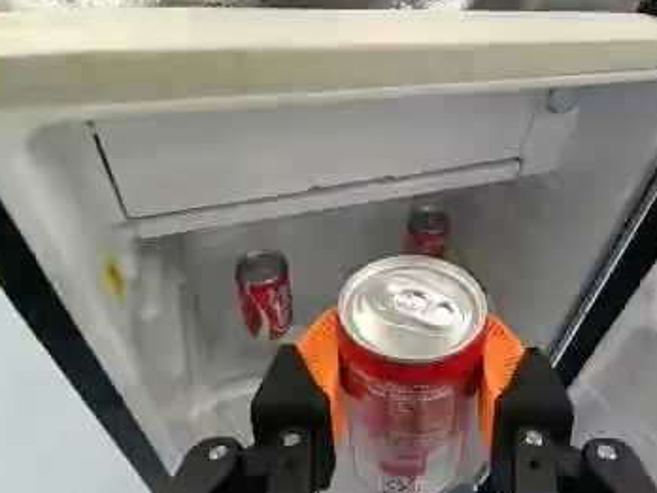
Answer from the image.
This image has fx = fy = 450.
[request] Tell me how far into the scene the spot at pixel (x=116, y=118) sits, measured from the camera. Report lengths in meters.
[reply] 0.217 meters
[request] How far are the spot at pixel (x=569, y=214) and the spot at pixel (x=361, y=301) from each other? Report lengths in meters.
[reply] 0.349 meters
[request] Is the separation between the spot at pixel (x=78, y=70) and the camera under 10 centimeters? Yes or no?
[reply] no
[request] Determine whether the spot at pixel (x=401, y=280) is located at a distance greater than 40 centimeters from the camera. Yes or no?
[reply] no
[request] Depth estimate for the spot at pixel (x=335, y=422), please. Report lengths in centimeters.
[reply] 15.7 centimeters
